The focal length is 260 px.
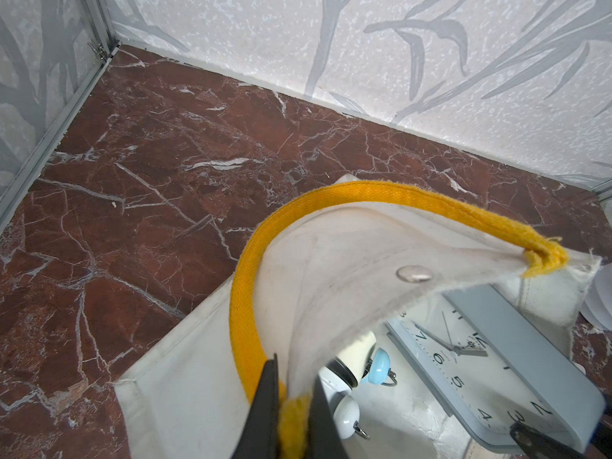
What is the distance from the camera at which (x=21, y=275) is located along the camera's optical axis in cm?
26.5

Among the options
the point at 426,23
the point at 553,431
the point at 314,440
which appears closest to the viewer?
the point at 314,440

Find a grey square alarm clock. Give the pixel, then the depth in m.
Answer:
(482, 357), 0.212 m

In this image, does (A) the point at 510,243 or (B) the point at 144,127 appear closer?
(A) the point at 510,243

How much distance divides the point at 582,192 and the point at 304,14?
767 millimetres

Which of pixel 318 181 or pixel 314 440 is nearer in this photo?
pixel 314 440

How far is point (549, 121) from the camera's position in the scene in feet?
1.883

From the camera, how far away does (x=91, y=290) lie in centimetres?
27.9

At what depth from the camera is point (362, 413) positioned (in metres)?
0.289

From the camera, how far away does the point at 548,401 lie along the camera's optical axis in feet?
0.583

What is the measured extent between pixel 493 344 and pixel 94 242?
41.2cm

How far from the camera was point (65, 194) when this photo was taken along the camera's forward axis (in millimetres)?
310

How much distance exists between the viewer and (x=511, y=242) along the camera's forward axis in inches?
4.66

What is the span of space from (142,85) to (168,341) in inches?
15.13

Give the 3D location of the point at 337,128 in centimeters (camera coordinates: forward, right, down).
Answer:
(50.3, 6.0, -18.4)

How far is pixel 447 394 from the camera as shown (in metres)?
0.259

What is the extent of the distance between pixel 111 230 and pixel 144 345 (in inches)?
5.56

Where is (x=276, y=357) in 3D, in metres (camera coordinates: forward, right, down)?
(0.096, -0.011, 0.045)
